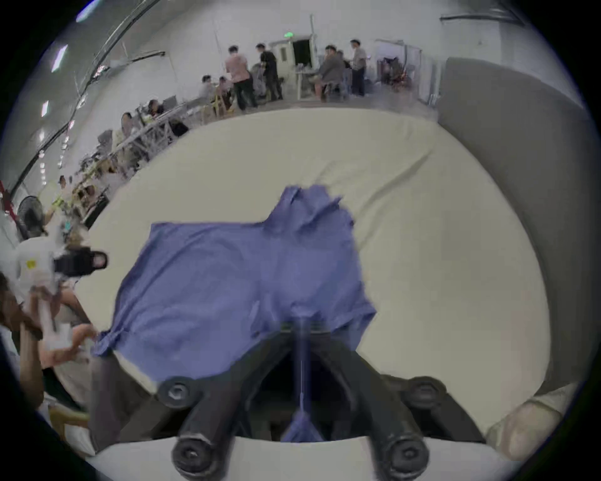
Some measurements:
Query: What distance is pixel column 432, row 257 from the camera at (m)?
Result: 0.274 m
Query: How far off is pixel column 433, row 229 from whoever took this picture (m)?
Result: 0.309 m
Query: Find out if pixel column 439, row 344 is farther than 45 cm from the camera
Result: no
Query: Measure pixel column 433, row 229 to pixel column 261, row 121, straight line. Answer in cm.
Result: 104.2 cm
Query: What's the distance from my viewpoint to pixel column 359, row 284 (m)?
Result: 0.252 m
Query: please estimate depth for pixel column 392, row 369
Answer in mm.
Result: 183 mm
